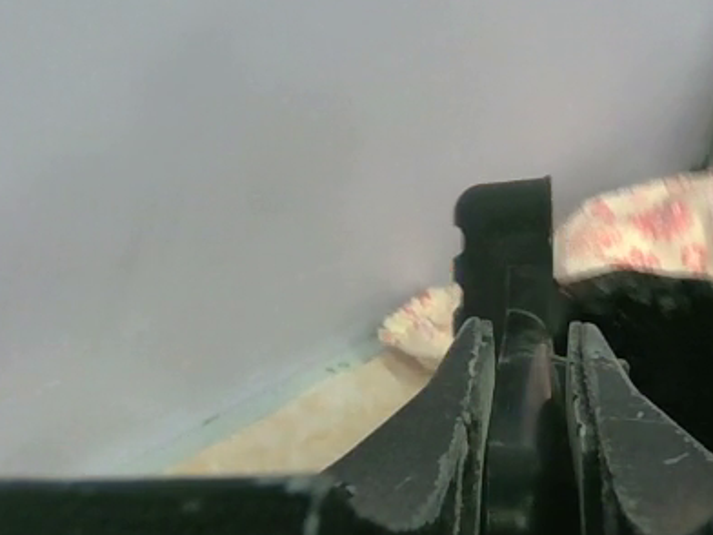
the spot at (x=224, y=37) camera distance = 480 mm
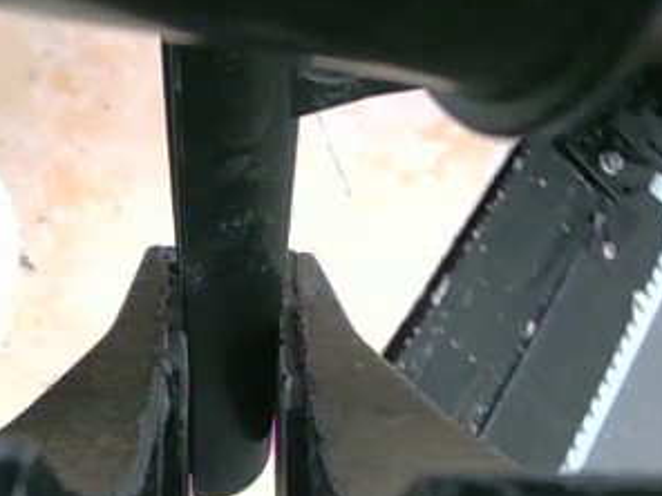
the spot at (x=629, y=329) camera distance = 587 mm
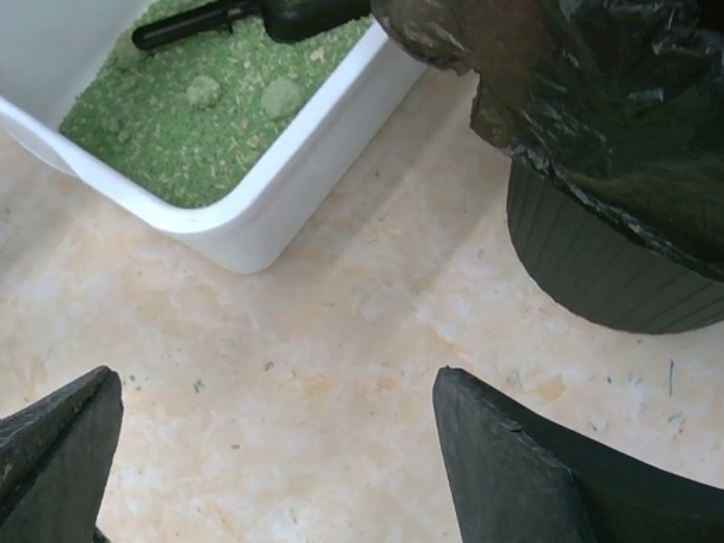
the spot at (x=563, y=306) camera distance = 443 mm
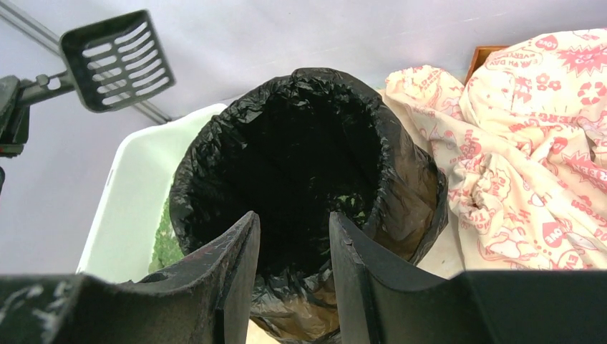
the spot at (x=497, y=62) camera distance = 460 mm
